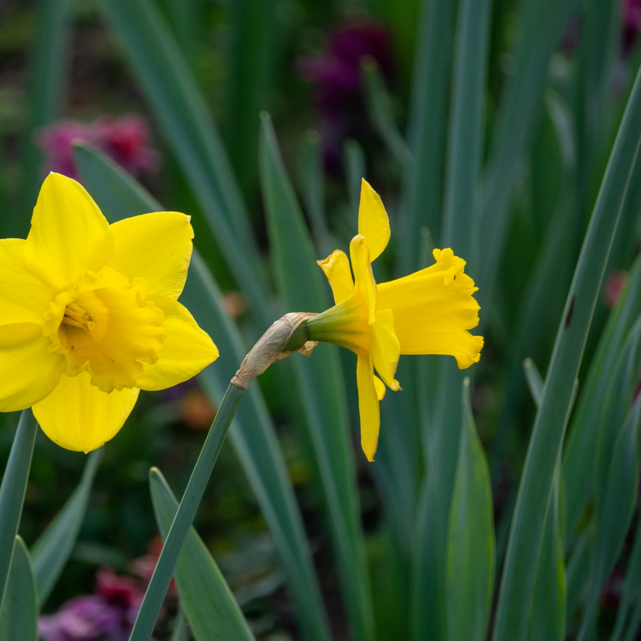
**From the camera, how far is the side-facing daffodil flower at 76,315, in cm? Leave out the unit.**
36.6

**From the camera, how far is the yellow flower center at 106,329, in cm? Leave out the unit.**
36.2

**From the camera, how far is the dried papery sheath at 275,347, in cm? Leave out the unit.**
36.0

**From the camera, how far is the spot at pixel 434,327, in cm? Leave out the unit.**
38.4

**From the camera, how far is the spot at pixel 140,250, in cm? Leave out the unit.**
36.8

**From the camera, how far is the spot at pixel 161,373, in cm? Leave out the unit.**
37.3

